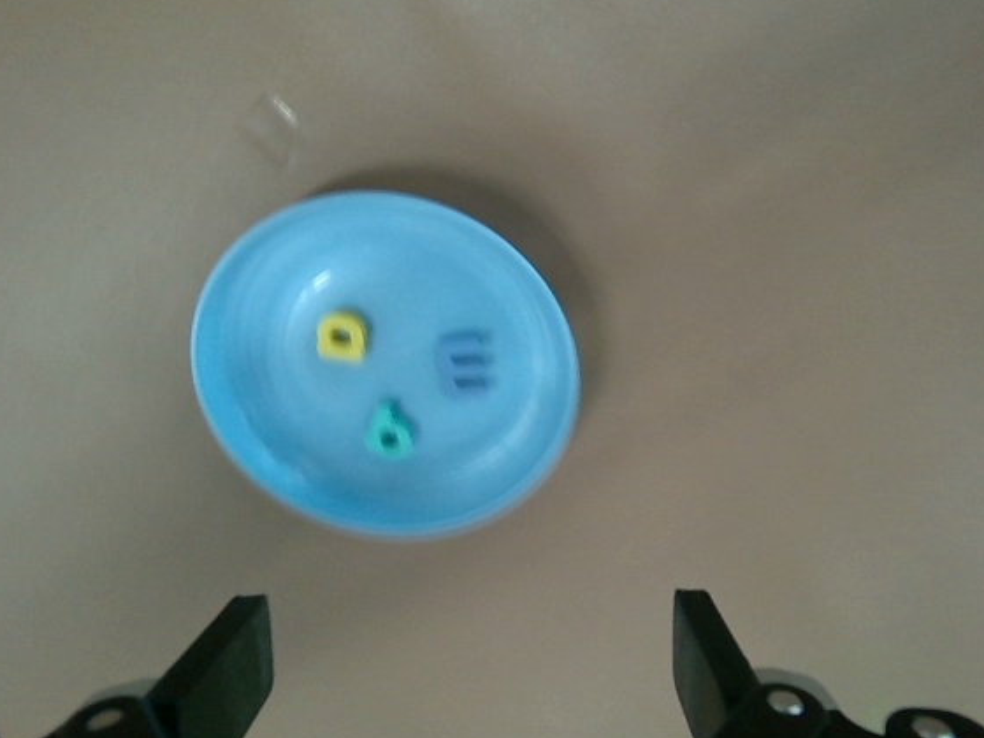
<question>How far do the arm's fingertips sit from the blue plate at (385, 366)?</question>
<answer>21.9cm</answer>
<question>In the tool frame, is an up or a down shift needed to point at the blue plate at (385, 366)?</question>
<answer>up</answer>
